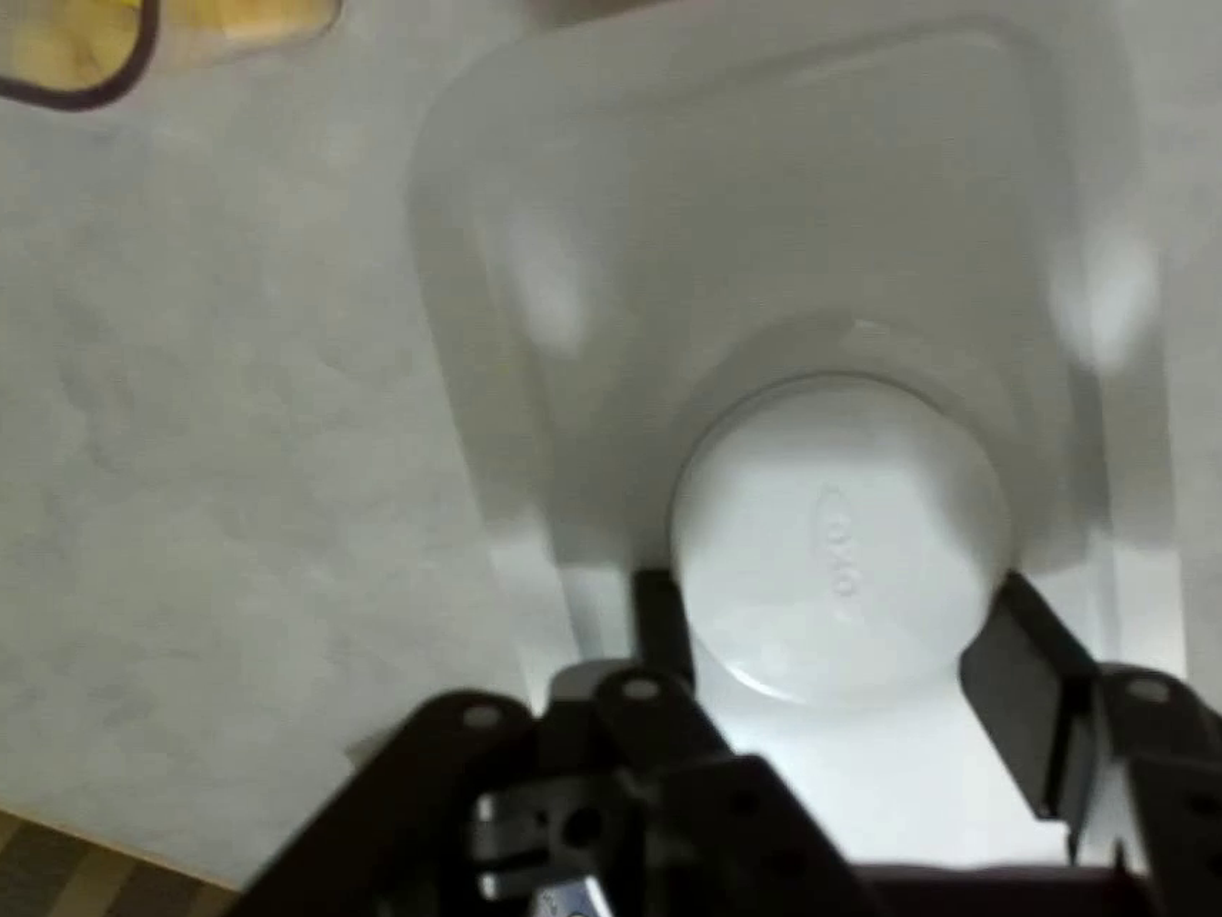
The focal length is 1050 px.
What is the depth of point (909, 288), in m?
0.16
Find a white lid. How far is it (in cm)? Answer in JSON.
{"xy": [839, 508], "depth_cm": 15.7}
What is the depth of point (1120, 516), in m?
0.17
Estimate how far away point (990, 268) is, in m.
0.16
